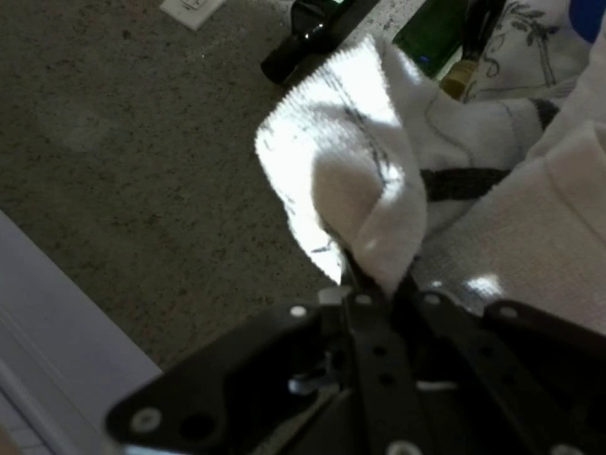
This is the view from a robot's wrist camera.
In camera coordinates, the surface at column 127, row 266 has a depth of 48.2 centimetres.
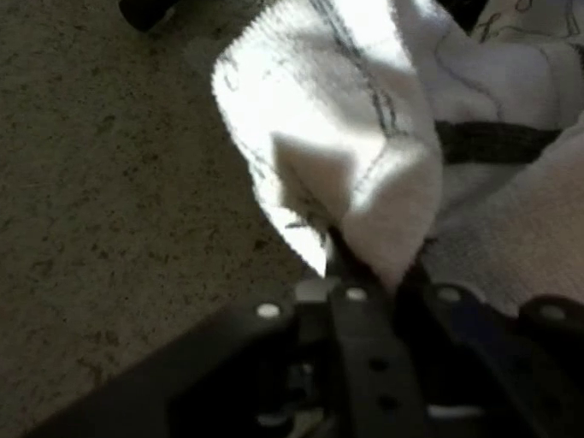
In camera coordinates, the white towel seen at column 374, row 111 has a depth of 15.0 centimetres.
